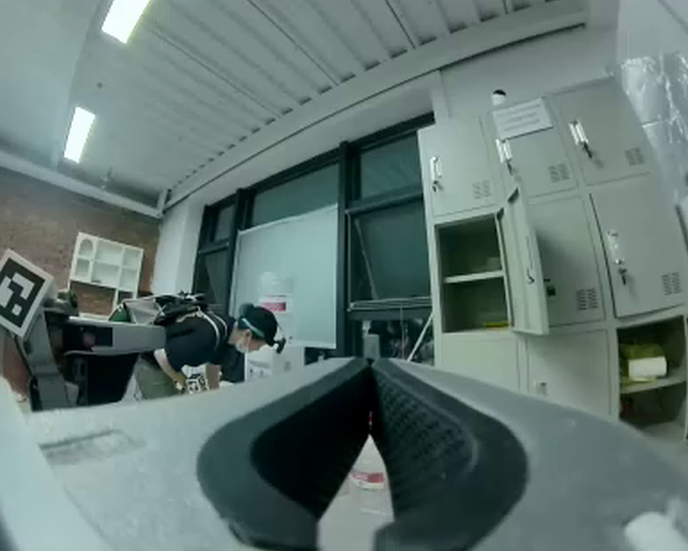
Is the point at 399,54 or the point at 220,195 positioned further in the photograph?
the point at 220,195

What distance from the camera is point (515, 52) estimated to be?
3.979ft

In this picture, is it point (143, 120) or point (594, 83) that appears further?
point (143, 120)

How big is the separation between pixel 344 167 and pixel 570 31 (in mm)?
2108

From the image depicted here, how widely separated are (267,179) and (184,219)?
1544 millimetres

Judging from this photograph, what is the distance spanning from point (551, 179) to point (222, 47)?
235.3cm

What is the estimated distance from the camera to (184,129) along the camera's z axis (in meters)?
2.539

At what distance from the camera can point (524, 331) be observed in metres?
0.722

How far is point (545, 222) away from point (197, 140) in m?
3.439

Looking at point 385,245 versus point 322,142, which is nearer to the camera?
point 385,245

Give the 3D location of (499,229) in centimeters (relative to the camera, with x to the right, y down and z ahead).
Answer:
(56.1, -15.1, 87.2)

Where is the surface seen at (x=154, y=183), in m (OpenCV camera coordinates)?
(-3.096, -1.353, 3.774)

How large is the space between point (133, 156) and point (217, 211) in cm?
142.7

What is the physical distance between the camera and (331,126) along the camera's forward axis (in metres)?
2.157

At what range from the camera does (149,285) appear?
4.051 metres

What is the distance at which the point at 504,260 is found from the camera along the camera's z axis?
85.4 cm

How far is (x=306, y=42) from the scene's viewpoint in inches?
61.02

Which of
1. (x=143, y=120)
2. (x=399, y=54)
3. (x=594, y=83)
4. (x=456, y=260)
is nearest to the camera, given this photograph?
(x=594, y=83)

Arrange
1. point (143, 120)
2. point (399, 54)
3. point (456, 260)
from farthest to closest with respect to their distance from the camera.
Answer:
point (143, 120)
point (399, 54)
point (456, 260)

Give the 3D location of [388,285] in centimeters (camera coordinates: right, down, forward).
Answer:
(35.1, 8.3, 213.2)

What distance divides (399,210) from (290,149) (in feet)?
4.395

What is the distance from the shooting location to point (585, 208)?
27.05 inches

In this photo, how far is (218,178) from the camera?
3179 mm
